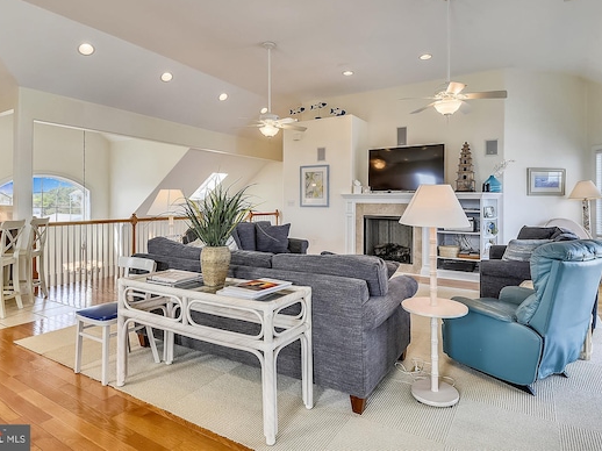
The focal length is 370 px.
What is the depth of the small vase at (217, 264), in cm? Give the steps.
Edges: (215, 246), (215, 288)
Actual size ≈ 27.8 cm
Apparent size = 288 - 246 = 42 px
Depth = focal length * actual size / apparent size = 370 * 27.8 / 42 = 244.9 cm
